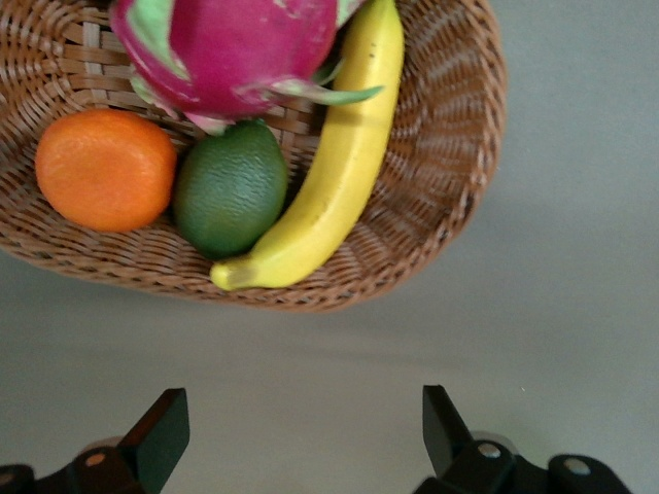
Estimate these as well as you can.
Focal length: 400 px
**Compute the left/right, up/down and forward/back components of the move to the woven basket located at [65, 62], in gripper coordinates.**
left: 15 centimetres / up: 16 centimetres / forward: 10 centimetres

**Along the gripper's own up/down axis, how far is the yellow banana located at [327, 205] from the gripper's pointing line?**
up: 8 centimetres

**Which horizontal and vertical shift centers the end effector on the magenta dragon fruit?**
left: 4 centimetres / up: 14 centimetres

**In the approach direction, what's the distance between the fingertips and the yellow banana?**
9 centimetres

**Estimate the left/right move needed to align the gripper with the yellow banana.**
right: 1 centimetre

